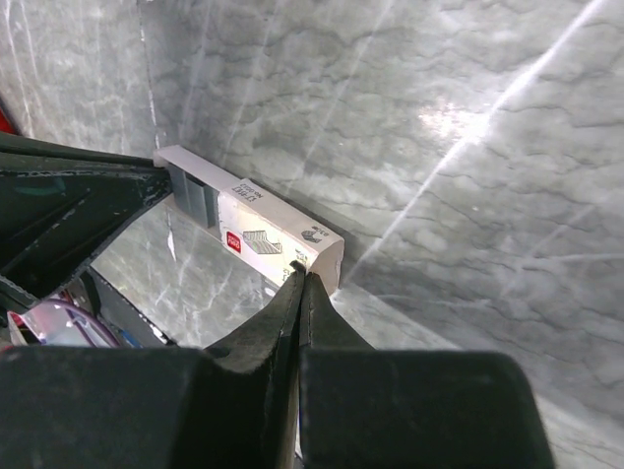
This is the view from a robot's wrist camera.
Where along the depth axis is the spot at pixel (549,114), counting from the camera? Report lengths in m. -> 0.089 meters
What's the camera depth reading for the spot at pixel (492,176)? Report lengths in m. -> 0.104 meters
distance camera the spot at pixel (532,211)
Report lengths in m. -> 0.101 meters
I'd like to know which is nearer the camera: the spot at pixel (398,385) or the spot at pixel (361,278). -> The spot at pixel (398,385)
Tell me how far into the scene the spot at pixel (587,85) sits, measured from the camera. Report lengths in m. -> 0.083 meters
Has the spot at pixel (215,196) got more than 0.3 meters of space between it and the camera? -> No
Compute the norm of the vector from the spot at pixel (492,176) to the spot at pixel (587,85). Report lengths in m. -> 0.029 meters
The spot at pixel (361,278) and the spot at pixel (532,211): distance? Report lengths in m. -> 0.068 meters
